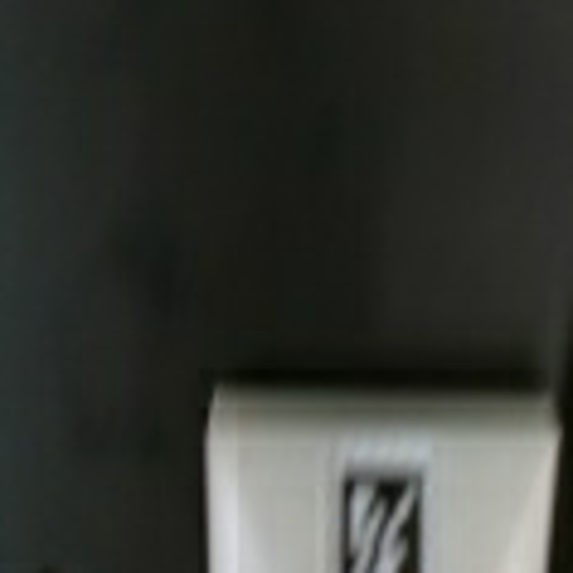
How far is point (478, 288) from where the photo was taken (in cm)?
18.7

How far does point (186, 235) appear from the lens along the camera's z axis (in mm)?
187

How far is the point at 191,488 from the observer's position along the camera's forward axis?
20.5 centimetres

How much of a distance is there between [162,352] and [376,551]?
60 mm

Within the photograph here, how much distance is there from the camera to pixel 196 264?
0.189 m

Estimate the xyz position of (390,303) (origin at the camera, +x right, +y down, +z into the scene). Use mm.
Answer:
(26, 2, 189)

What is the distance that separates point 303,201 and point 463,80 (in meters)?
0.041

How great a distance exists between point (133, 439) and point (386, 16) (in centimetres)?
8.9

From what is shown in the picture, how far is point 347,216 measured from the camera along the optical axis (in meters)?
0.184

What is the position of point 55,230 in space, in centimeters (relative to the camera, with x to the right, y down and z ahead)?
(-5.4, -0.8, 18.9)

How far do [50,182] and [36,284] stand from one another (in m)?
0.016

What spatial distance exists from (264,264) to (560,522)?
8.9 cm

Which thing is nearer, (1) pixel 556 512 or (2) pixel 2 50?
(2) pixel 2 50

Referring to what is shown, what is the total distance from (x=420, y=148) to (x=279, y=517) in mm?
59

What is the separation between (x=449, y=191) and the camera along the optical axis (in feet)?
0.594

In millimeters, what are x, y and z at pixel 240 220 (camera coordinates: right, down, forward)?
(-11, -9, 186)

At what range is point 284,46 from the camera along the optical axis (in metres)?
0.175

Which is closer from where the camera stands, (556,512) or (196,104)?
(196,104)

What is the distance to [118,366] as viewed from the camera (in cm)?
19.7

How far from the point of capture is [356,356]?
19.3 centimetres

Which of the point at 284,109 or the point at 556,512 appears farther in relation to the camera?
the point at 556,512
